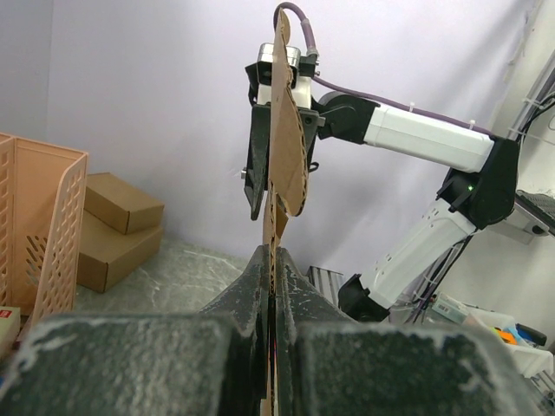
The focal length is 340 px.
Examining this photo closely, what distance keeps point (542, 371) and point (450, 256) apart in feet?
1.067

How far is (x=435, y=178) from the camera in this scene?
2.704 feet

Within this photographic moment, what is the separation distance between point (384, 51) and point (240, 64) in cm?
31.9

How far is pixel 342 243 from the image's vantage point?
88.8cm

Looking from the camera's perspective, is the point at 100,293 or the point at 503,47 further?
the point at 503,47

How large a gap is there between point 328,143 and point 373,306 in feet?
1.285

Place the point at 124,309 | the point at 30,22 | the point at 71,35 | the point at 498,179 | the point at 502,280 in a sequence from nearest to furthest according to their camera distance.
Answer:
the point at 498,179
the point at 124,309
the point at 30,22
the point at 71,35
the point at 502,280

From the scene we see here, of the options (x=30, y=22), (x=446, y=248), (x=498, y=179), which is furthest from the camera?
(x=30, y=22)

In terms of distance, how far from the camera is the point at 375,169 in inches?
32.07

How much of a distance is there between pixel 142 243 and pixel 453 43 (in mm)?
795

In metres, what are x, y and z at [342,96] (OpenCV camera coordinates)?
(0.083, -0.144, 0.429)

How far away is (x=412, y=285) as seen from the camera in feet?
2.993

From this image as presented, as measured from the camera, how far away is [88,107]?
766 mm

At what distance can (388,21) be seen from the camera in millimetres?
727

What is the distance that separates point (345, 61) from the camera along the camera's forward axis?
750 mm

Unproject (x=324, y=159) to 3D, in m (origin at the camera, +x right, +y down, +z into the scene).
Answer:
(0.114, -0.119, 0.804)

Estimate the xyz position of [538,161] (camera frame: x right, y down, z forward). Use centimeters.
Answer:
(60.9, -11.3, 78.0)

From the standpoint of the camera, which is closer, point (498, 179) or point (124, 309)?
point (498, 179)

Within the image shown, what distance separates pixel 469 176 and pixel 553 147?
458mm

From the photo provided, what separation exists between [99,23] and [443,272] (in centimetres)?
96.6

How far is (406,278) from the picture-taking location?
1.799 ft

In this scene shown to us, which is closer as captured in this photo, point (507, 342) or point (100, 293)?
point (100, 293)

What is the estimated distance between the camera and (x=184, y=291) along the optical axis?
66.2 centimetres
